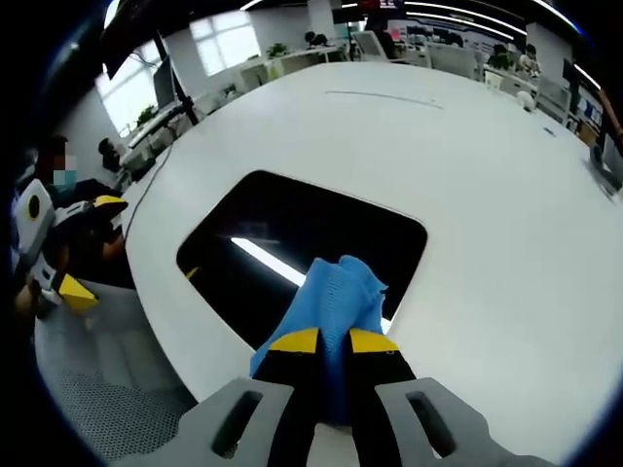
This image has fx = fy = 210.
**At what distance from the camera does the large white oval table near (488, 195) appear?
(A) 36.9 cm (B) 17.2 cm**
B

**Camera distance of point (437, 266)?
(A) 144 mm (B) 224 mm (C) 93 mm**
A

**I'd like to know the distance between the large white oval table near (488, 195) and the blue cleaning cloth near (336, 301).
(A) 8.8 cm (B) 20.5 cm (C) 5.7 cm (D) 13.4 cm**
B

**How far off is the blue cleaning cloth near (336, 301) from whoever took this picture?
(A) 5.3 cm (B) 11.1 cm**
B

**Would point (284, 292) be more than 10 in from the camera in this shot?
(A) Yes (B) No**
B

